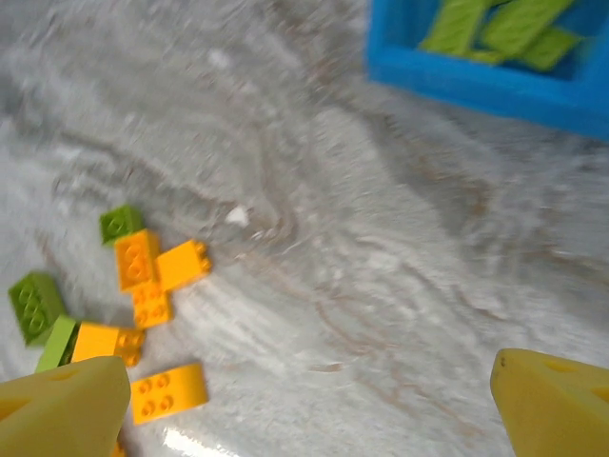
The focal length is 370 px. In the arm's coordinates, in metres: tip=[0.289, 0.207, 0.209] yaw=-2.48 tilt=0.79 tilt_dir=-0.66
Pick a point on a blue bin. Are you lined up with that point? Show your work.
Blue bin: pixel (567, 99)
Where the gripper would land if it went straight down: (375, 357)
Error right in the picture: about 0.139 m
Error up in the picture: about 0.153 m
Picture right, in the arm's axes = (cos(yaw), sin(yaw)) = (cos(-2.48), sin(-2.48)) = (-0.789, -0.614)
Picture up, in the arm's axes = (-sin(yaw), cos(yaw)) = (0.614, -0.789)
Move = error right * picture right + error up * picture up = 0.139 * (-0.789, -0.614) + 0.153 * (0.614, -0.789) = (-0.016, -0.206) m
Goal = tip + move = (0.289, 0.207) + (-0.016, -0.206) = (0.273, 0.001) m
Length of the move = sqrt((-0.016)^2 + (-0.206)^2) = 0.207 m
Lined up (within 0.02 m)? 0.207 >= 0.02, so no
